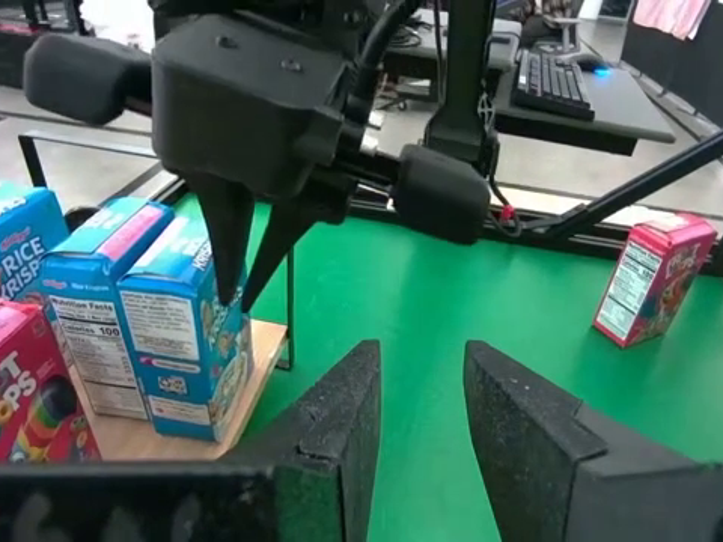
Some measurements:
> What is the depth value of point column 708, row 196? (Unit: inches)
Approximately 115.0 in.
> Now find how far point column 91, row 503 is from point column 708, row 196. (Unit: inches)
Approximately 143.4 in.
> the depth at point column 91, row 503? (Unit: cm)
Approximately 3.7 cm.
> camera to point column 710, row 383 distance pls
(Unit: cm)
Approximately 44.2 cm.
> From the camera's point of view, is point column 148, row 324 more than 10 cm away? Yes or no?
Yes.
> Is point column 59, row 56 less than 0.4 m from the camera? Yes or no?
Yes.
